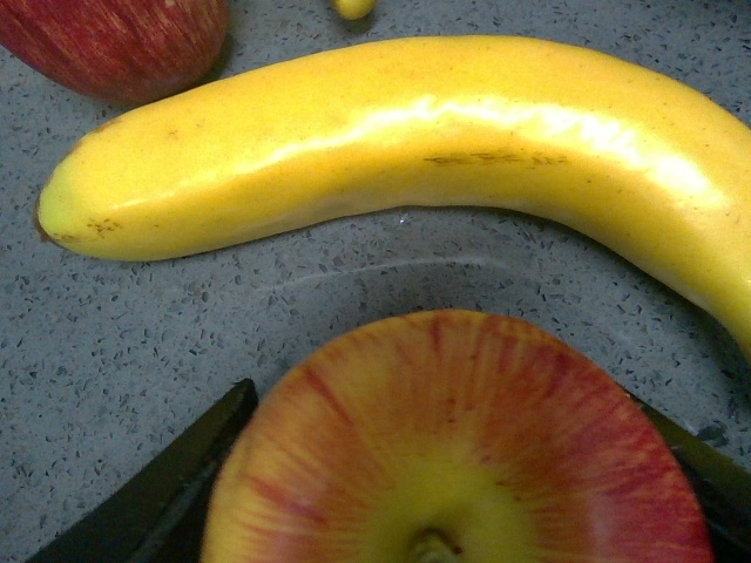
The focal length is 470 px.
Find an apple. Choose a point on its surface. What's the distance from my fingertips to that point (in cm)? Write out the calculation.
Where the fingertips would meet: pixel (416, 387), depth: about 10.2 cm
Apple: pixel (439, 436), depth: about 6.1 cm
Forward = object depth - fingertip depth = 6.1 - 10.2 = -4.1 cm
Right of the fingertips: about -0.1 cm
Down from the fingertips: about -0.2 cm
Distance = sqrt(forward^2 + right^2 + down^2) = sqrt((-4.1)^2 + (-0.1)^2 + (-0.2)^2) = 4.1 cm
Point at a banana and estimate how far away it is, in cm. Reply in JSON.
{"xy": [577, 137], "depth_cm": 10.0}
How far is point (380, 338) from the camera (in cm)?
6.7
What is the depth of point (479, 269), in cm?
13.2
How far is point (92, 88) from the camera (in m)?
0.14
